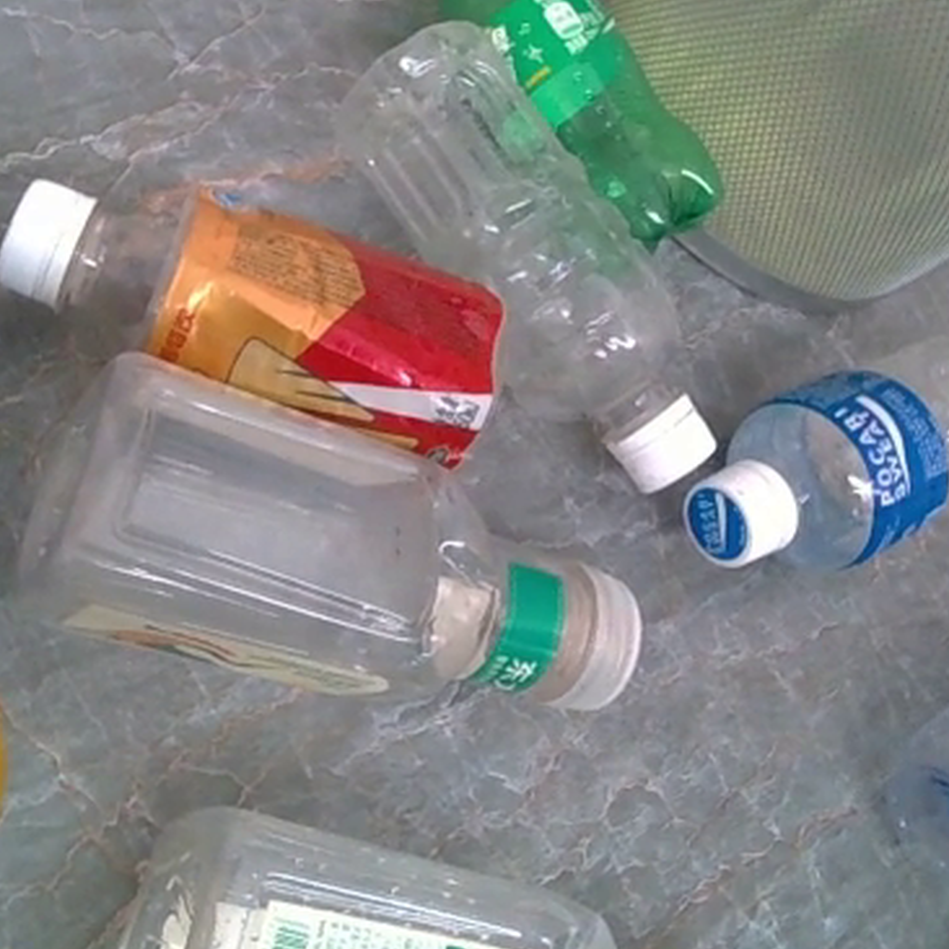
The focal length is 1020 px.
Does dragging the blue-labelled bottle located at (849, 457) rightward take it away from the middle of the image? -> Yes
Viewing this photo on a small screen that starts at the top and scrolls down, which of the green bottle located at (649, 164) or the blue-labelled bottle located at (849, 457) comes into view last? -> The blue-labelled bottle
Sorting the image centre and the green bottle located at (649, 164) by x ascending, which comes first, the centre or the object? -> The centre
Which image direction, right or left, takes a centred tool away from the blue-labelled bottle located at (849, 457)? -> Left
